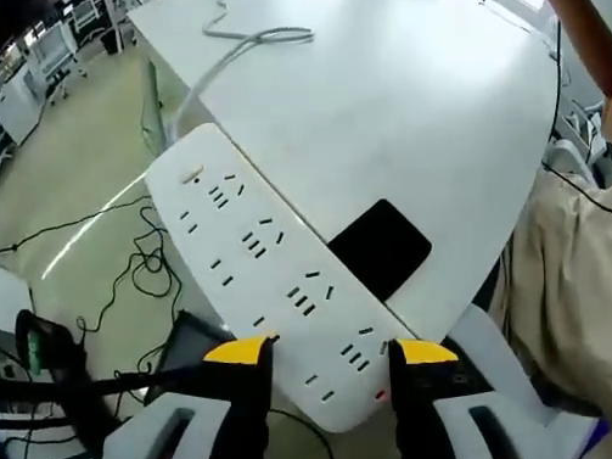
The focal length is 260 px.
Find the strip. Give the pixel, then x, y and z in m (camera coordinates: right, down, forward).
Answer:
(273, 284), at (-0.018, 0.030, 0.137)

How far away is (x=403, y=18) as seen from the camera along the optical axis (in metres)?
0.337

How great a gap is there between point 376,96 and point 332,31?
0.173m

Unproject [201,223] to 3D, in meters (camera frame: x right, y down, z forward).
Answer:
(-0.066, -0.003, 0.152)

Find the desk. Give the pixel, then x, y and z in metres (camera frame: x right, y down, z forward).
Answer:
[431,112], at (0.123, -0.116, 0.212)

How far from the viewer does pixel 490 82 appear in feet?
0.850

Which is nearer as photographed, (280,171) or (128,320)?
(280,171)

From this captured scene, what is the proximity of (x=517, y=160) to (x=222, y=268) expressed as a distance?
0.294 meters

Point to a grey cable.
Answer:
[246,37]

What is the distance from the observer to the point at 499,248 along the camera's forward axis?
157 millimetres

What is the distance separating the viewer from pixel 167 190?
16.2cm

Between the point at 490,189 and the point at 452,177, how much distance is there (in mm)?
43

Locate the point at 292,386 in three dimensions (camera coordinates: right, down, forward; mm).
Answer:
(-9, 83, 117)

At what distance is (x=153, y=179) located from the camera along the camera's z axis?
0.167 m

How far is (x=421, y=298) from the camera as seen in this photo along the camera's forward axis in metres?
0.144

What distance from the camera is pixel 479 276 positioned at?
14.9cm

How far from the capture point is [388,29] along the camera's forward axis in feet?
0.986

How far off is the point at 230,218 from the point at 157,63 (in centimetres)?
35.2

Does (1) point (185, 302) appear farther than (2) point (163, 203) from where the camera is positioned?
Yes
